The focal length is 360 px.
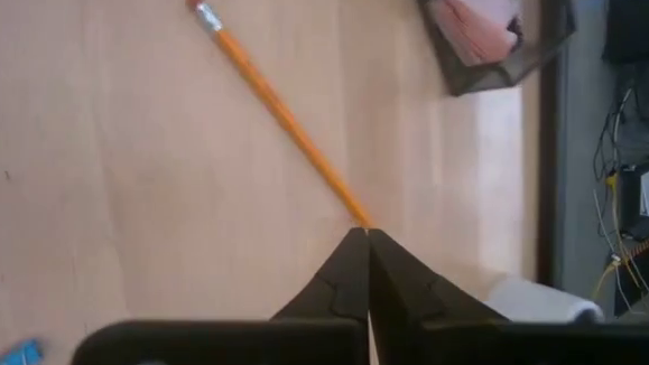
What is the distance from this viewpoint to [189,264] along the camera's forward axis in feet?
0.658

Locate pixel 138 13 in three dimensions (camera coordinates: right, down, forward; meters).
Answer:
(-0.089, -0.081, 0.178)

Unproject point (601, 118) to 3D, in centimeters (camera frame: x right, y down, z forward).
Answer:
(175.4, -40.8, 225.9)

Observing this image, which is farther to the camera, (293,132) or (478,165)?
(478,165)

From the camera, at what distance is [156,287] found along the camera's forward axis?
0.192m

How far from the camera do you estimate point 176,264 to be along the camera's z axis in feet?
0.646

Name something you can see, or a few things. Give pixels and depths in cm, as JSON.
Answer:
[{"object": "pencil", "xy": [275, 111], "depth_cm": 21.8}, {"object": "organizer", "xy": [493, 33], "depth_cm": 28.6}]

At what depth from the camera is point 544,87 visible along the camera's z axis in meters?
0.368

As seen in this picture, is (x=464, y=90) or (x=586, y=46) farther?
(x=586, y=46)

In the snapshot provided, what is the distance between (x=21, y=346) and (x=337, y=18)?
9.49 inches

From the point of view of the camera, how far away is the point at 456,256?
0.320 m

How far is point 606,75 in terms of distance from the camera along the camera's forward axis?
224.5 cm

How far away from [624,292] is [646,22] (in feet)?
6.236

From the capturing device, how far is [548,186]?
0.388 meters

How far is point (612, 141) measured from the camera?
237.0 centimetres

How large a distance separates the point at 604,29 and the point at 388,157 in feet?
8.869

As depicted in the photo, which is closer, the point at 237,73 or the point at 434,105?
the point at 237,73

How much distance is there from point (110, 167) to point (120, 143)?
0.040 feet
